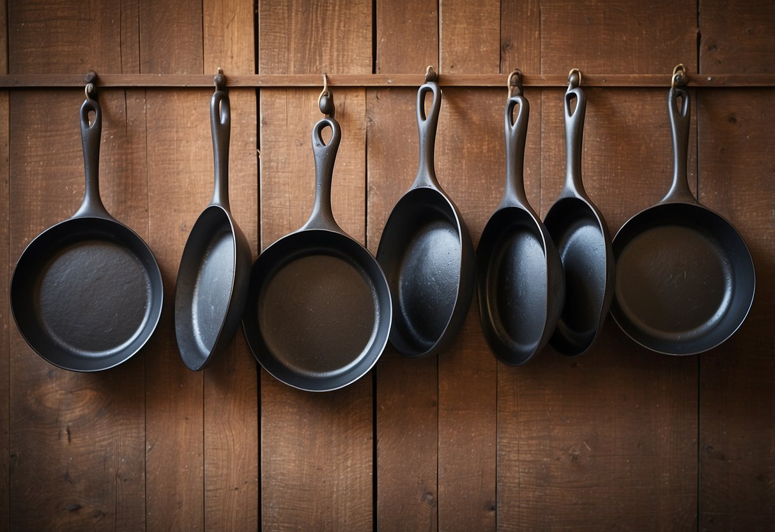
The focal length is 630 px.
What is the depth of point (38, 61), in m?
1.073
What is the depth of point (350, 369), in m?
1.045
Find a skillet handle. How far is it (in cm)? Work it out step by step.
Pixel: (91, 160)
Endpoints: (90, 98), (91, 216)
Span in pixels = sqrt((91 - 90)^2 + (216 - 98)^2) = 118 px
Actual span ≈ 19.0 cm
Depth = focal length * actual span / span in pixels = 630 * 19.0 / 118 = 101.4 cm
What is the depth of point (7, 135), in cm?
107.0
